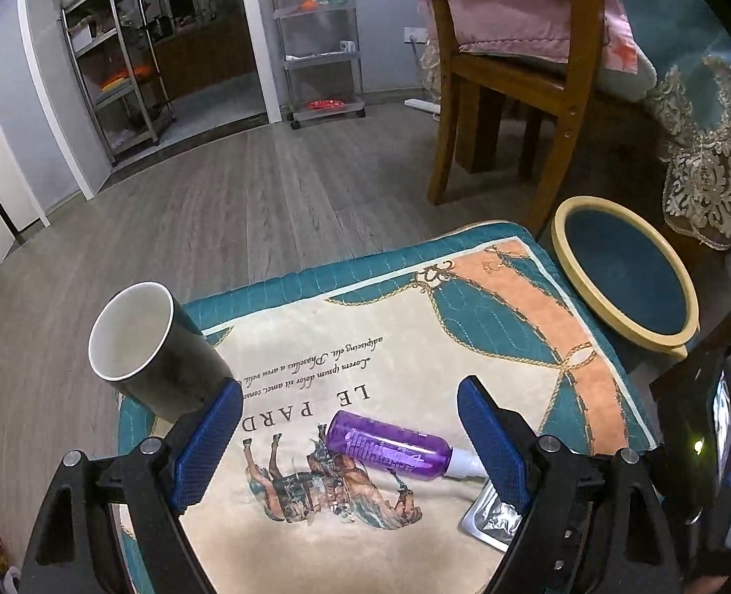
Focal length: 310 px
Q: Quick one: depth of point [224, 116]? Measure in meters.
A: 1.57 m.
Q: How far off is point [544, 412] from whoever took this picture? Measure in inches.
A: 9 in.
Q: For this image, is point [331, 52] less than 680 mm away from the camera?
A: No.
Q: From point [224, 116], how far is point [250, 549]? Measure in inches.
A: 82 in.
